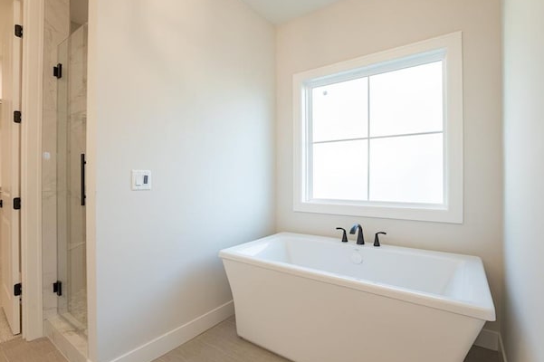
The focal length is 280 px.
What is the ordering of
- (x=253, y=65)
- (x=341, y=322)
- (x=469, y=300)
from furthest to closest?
(x=253, y=65) > (x=341, y=322) > (x=469, y=300)

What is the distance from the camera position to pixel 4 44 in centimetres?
219

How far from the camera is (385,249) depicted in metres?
2.08

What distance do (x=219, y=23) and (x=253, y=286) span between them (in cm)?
204

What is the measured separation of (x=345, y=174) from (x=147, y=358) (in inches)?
81.6

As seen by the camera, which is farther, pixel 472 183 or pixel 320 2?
pixel 320 2

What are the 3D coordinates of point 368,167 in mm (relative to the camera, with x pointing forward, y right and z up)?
(2465, 852, 115)

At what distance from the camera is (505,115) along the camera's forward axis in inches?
66.5

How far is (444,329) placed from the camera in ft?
4.03

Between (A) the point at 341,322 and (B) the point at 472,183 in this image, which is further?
(B) the point at 472,183

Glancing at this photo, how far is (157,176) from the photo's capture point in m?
1.80

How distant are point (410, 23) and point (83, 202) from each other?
276 centimetres

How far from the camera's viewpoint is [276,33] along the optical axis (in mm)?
2875

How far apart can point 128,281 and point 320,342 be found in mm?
1194

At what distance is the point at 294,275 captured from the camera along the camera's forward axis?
162 centimetres

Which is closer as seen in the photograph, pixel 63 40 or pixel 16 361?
pixel 16 361

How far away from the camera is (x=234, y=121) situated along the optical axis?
2.38 metres

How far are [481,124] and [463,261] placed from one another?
0.92 metres

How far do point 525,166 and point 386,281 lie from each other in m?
1.22

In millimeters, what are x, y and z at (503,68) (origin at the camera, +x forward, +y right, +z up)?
(1742, 1427, 695)

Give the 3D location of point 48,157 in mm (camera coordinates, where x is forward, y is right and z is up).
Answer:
(2011, -1652, 170)

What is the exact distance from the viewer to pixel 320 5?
2.53m

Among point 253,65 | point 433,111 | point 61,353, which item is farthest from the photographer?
point 253,65
